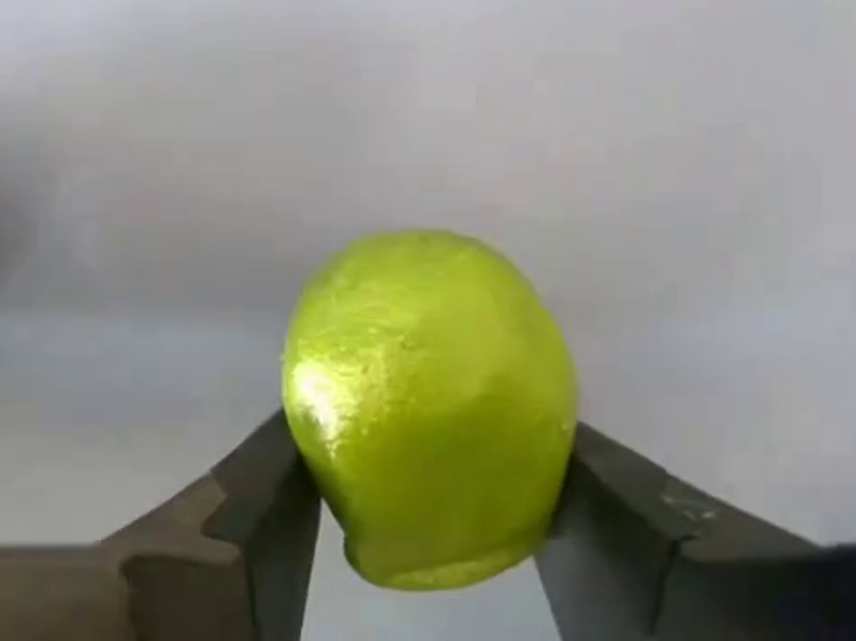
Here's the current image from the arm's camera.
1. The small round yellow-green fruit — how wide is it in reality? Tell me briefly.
The real-world width of the small round yellow-green fruit is close to 0.040 m.
